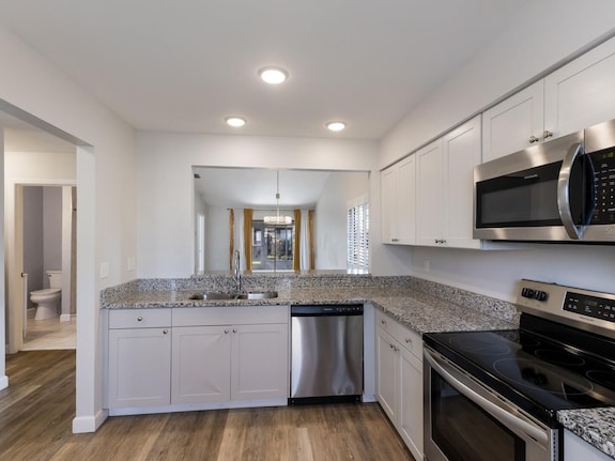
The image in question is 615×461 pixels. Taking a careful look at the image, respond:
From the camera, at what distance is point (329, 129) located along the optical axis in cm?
301

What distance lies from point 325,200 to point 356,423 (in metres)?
2.15

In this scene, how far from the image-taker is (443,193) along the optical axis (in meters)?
2.19

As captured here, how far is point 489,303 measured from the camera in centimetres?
211

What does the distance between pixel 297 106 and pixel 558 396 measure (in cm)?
226

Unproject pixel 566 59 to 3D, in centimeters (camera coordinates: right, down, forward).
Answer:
(103, -68, 129)

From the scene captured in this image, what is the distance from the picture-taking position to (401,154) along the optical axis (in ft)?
9.11

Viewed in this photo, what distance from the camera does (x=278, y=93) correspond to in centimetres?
226

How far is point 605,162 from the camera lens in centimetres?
106

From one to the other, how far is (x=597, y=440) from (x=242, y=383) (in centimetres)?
229

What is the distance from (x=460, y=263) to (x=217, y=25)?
2243 mm

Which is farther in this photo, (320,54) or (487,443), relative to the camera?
(320,54)

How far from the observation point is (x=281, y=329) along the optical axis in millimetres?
2648

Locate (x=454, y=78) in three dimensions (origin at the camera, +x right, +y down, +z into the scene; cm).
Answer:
(92, -95, 202)

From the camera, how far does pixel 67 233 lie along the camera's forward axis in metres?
5.14

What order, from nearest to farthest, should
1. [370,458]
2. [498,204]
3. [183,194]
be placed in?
[498,204], [370,458], [183,194]

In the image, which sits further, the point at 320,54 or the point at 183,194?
the point at 183,194

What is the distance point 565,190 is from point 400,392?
1.63 metres

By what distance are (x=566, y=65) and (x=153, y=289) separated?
328 cm

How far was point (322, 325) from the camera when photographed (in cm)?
267

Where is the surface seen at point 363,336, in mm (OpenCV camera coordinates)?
(472, 900, 2726)

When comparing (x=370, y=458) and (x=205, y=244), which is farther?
(x=205, y=244)

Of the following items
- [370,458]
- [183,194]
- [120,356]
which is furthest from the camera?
[183,194]
